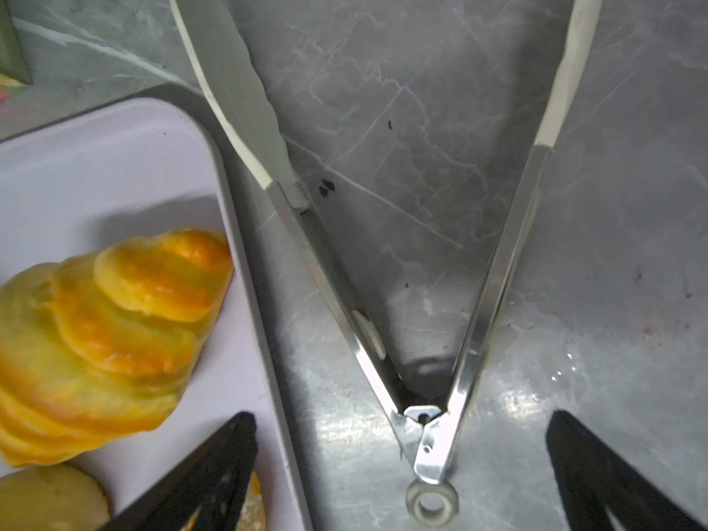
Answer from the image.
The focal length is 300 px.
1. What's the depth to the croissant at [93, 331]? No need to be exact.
around 13 cm
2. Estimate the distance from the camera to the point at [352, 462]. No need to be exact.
around 16 cm
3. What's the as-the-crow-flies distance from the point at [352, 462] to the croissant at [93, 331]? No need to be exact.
around 12 cm
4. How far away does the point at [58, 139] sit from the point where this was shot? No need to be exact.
around 17 cm
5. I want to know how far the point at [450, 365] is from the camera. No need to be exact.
around 14 cm
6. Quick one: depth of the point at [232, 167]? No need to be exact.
around 16 cm
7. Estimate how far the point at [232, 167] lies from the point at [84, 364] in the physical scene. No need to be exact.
around 9 cm
